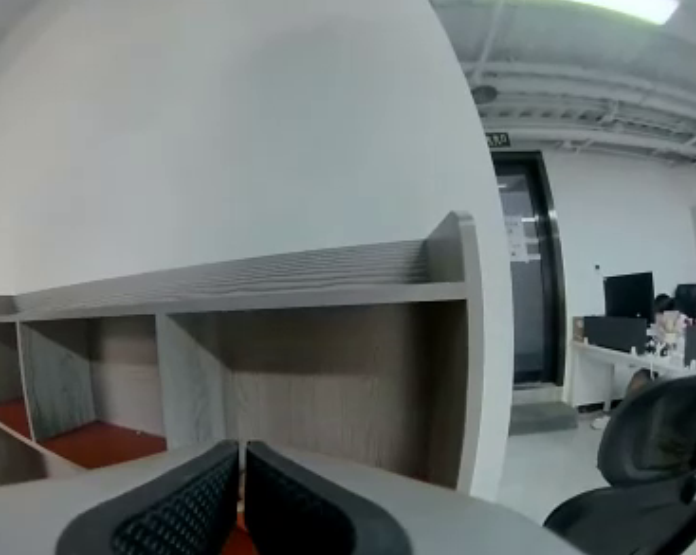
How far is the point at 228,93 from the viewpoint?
0.37 meters

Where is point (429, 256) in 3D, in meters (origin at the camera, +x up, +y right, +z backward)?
(0.022, 0.085, -0.314)

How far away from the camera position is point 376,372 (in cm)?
33.1

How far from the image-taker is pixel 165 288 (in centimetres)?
34.7

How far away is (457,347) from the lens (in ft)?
0.74

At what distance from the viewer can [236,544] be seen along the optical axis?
0.728ft

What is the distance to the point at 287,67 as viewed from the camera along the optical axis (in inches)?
14.60

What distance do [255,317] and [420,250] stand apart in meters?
0.21

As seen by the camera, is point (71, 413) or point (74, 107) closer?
point (71, 413)

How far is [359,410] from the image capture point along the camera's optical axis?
0.33 m

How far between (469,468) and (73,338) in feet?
1.89

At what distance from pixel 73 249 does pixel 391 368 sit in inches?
23.07

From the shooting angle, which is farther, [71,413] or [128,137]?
[128,137]

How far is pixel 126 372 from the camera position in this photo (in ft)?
1.16

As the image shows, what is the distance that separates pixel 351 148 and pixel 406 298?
22.8cm

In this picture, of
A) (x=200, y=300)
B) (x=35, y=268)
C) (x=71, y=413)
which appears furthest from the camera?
(x=35, y=268)

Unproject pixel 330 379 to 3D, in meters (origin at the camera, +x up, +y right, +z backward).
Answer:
(-0.121, -0.016, -0.333)
